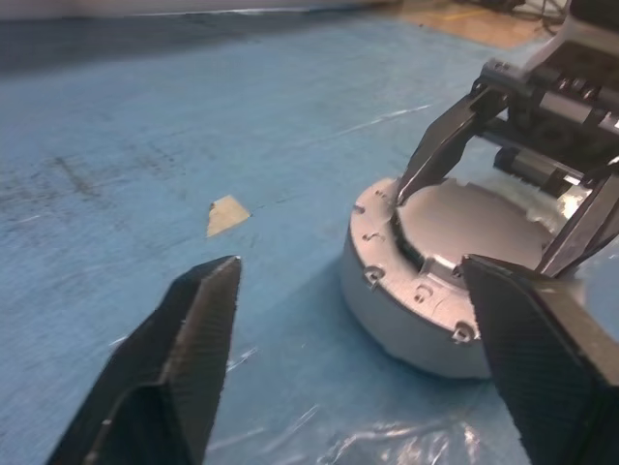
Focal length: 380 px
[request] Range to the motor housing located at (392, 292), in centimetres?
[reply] 13.4 cm
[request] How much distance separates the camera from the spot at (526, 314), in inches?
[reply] 2.9 in
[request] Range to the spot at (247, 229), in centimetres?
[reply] 20.8 cm
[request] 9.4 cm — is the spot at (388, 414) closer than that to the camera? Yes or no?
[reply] no
